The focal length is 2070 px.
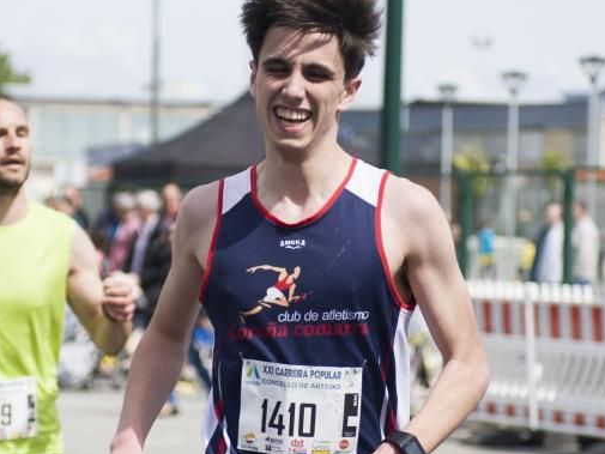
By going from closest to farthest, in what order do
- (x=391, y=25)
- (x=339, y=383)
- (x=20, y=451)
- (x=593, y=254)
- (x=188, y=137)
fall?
(x=339, y=383), (x=20, y=451), (x=391, y=25), (x=593, y=254), (x=188, y=137)

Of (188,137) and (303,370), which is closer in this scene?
(303,370)

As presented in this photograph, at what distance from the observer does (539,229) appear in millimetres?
19366

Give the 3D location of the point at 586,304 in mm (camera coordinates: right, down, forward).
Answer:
(1962, 540, 14449)

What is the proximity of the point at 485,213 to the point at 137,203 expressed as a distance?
3428 mm

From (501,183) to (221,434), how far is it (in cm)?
1600

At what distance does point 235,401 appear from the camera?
13.5 feet

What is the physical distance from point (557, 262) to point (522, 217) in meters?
0.97

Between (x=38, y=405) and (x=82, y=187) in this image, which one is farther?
(x=82, y=187)

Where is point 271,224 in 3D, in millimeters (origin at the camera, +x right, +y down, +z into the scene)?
(-61, -5, 4078)

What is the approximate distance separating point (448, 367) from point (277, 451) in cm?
37

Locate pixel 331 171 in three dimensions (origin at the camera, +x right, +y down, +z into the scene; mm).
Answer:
(57, -109, 4111)

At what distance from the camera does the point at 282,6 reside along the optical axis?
4016 millimetres

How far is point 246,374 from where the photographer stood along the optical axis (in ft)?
13.4

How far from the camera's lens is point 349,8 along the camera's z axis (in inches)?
159

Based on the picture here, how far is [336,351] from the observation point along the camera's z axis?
4.03 meters

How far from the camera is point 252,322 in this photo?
4.06 metres

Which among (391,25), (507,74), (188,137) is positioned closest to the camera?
(391,25)

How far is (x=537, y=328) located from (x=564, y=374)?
53 centimetres

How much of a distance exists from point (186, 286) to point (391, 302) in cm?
44

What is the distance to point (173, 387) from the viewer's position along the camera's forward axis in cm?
441

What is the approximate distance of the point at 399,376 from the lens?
13.5 feet

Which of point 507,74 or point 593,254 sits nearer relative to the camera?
point 593,254
